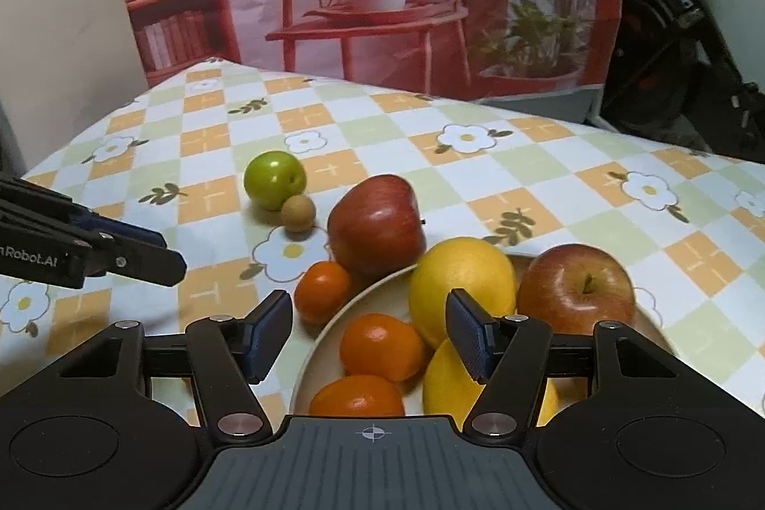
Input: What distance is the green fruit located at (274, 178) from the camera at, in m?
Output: It's 0.308 meters away.
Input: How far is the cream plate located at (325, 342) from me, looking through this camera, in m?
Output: Around 0.207 meters.
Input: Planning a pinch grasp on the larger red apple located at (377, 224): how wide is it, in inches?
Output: Just about 2.3 inches.
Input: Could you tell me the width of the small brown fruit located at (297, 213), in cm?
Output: The small brown fruit located at (297, 213): about 2.6 centimeters.
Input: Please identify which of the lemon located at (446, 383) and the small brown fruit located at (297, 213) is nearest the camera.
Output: The lemon, by the look of it.
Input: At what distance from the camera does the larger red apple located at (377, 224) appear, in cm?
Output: The camera is 23.7 centimeters from the larger red apple located at (377, 224).
